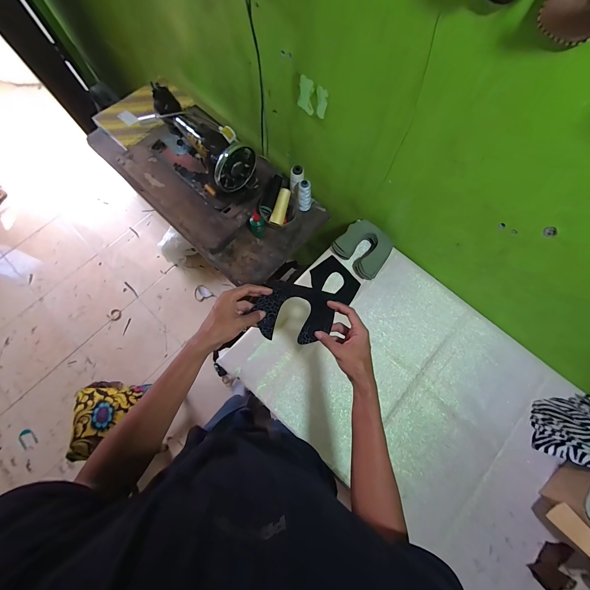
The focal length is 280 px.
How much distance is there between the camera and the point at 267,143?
933 millimetres

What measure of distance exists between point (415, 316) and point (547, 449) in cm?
42.8

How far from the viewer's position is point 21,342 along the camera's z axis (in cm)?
150.4

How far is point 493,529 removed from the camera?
647 mm

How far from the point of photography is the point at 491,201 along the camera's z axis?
54.5 cm

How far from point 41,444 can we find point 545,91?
6.943 feet

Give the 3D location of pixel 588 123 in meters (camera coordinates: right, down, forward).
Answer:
(0.388, -0.228, 0.367)

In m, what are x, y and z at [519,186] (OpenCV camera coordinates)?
(0.390, -0.188, 0.481)

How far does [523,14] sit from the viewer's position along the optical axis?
1.110 ft

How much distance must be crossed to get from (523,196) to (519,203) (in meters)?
0.02

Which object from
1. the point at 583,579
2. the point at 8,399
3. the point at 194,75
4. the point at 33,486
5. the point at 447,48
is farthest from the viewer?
the point at 8,399

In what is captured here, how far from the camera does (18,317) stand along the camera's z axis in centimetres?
154.1

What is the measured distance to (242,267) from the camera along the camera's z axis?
2.864 ft

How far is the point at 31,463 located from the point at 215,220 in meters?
1.52

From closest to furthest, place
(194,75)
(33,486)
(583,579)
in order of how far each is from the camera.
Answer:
1. (33,486)
2. (583,579)
3. (194,75)

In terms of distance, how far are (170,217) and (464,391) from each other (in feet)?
3.36

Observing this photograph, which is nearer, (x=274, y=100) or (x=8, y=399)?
(x=274, y=100)

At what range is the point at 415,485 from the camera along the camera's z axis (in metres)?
0.68

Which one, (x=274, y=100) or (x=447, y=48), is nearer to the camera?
(x=447, y=48)

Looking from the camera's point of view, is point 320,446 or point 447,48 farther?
point 320,446

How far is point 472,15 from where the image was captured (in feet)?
1.22

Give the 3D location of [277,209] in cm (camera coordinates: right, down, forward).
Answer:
(-5.4, -26.4, 85.6)

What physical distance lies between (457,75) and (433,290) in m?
0.54
